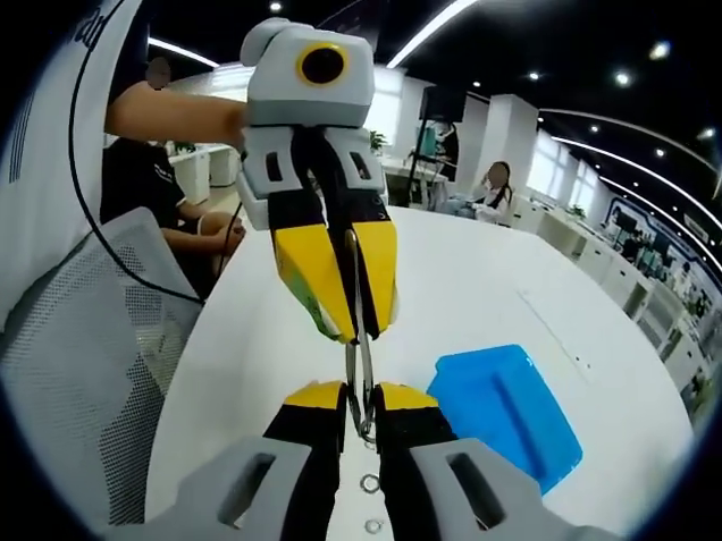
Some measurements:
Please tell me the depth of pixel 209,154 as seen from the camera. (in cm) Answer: Approximately 265.8cm.
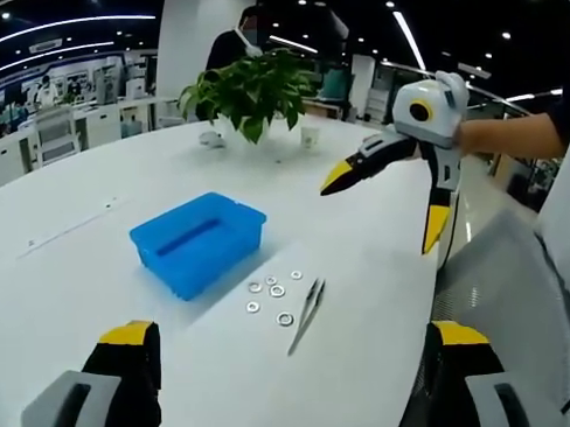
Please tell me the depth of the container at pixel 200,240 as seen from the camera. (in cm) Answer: Approximately 36.7cm.
